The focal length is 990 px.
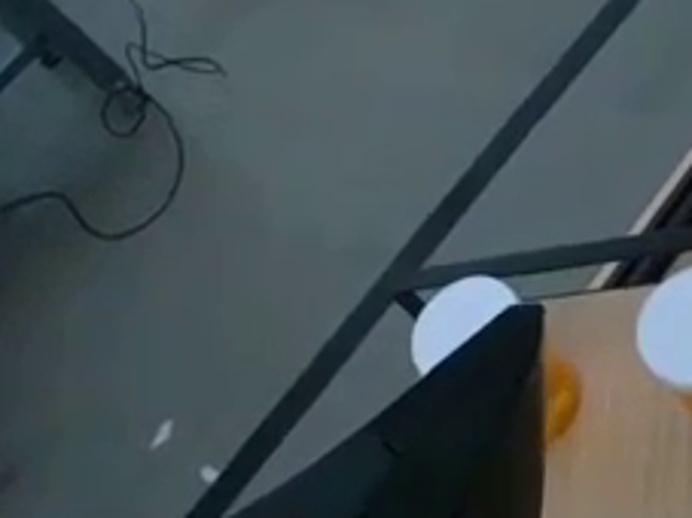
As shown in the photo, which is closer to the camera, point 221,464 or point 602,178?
point 602,178

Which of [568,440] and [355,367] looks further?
[355,367]

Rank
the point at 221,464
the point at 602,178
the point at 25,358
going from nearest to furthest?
the point at 602,178 < the point at 221,464 < the point at 25,358

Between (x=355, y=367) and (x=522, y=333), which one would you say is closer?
(x=522, y=333)

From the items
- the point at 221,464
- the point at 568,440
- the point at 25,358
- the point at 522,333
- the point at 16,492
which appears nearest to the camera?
the point at 522,333

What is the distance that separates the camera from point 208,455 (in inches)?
76.93

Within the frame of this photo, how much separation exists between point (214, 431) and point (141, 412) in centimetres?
21.4

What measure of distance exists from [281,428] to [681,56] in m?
1.041

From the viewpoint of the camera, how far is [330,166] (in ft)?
7.435

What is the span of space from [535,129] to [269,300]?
0.643 m

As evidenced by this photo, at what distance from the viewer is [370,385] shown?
1825mm

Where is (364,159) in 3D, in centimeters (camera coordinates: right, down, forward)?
(4.7, -21.9, 221.5)

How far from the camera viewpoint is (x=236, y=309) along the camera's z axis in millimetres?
2149

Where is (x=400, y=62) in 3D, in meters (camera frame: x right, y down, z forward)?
(0.133, -0.467, 2.352)

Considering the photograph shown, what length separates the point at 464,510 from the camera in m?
0.064

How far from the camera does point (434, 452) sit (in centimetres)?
7.2

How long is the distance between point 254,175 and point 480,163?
614 millimetres

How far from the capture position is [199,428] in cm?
201.3

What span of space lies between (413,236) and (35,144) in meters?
1.443

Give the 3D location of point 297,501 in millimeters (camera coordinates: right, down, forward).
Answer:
(-3, 16, 68)

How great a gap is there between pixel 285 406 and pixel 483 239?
47.7 cm

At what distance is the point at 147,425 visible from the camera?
2.095 m

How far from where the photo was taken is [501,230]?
1.862 meters
